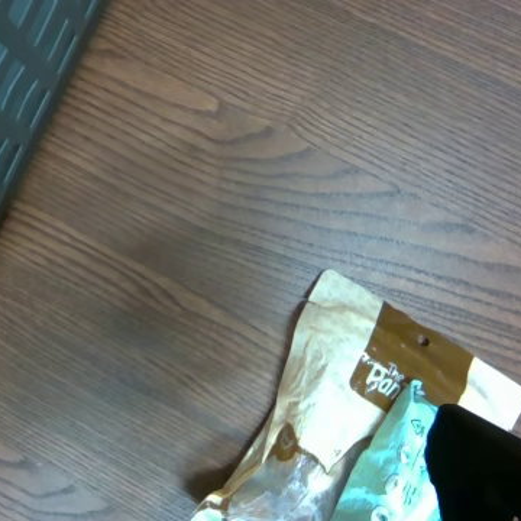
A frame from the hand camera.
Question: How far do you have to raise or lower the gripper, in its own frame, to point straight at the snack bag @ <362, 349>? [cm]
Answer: Down by 10.3 centimetres.

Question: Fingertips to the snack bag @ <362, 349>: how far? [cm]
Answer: 22.1 centimetres.

